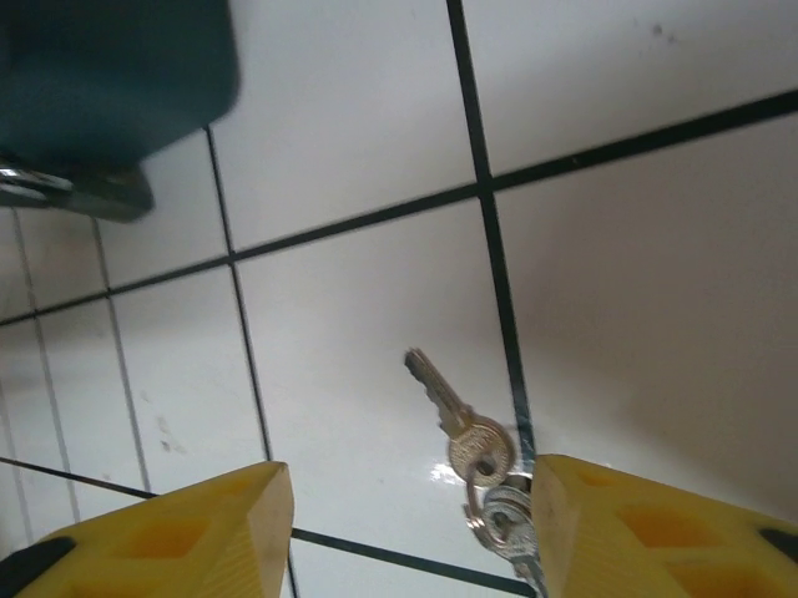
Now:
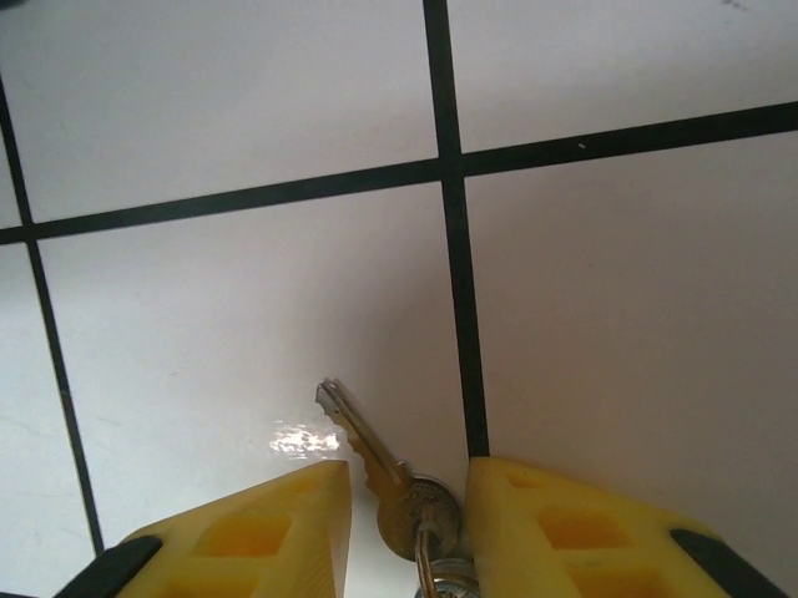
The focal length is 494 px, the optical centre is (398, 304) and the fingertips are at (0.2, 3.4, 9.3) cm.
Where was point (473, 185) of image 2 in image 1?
[501, 198]
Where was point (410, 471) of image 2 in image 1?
[472, 416]
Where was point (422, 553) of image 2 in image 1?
[479, 480]
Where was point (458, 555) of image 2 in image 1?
[511, 484]
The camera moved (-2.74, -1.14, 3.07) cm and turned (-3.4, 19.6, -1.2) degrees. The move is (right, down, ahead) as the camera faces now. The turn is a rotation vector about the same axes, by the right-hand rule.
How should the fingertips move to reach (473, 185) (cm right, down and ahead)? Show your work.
Match in image 1: (501, 198)
Lens distortion: small
With the camera's turn undone = (501, 198) rotated by (3.4, -19.6, 1.2) degrees = (333, 169)
Parallax in x = 333 - 473 = -140 px
Pixels from centre = 333 - 398 = -65 px
Depth = (focal length * move right - pixels from centre * move ahead) / parallax = (494 * (-2.74) - (-65) * 3.07) / (-140) = (-1353.56 - (-199.55)) / (-140) = -1154.01 / (-140) = 8.2 cm
Right of the camera = (x - centre x) * depth / focal length = (473 - 398) * 8.2 / 494 = 1.2 cm
Down from the camera = (y - centre y) * depth / focal length = (185 - 304) * 8.2 / 494 = -2.0 cm
From the fingertips = (right, down, depth) - fingertips = (1.2, -2.0, 8.2) - (0.2, 3.4, 9.3) = (1.0, -5.4, -1.1) cm
Would the fingertips close on that exact spot? no
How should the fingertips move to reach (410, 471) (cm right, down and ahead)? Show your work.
Match in image 1: (472, 416)
Lens distortion: small
With the camera's turn undone = (472, 416) rotated by (3.4, -19.6, 1.2) degrees = (299, 386)
Parallax in x = 299 - 410 = -111 px
Pixels from centre = 299 - 398 = -99 px
Depth = (focal length * move right - pixels from centre * move ahead) / parallax = (494 * (-2.74) - (-99) * 3.07) / (-111) = (-1353.56 - (-303.93)) / (-111) = -1049.63 / (-111) = 9.5 cm
Right of the camera = (x - centre x) * depth / focal length = (410 - 398) * 9.5 / 494 = 0.2 cm
Down from the camera = (y - centre y) * depth / focal length = (471 - 304) * 9.5 / 494 = 3.2 cm
From the fingertips = (right, down, depth) - fingertips = (0.2, 3.2, 9.5) - (0.2, 3.4, 9.3) = (0.0, -0.2, 0.2) cm
Would the fingertips close on that exact spot? yes
